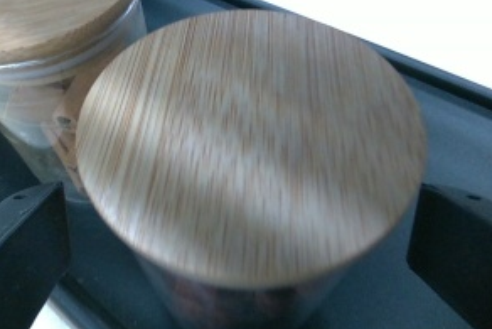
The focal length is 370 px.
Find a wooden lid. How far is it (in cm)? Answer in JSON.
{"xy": [251, 137], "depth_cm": 7.1}
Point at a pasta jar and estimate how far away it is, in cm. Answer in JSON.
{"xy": [27, 29], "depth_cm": 9.7}
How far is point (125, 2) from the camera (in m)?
0.10
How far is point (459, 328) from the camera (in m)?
0.13
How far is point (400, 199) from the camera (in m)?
0.06
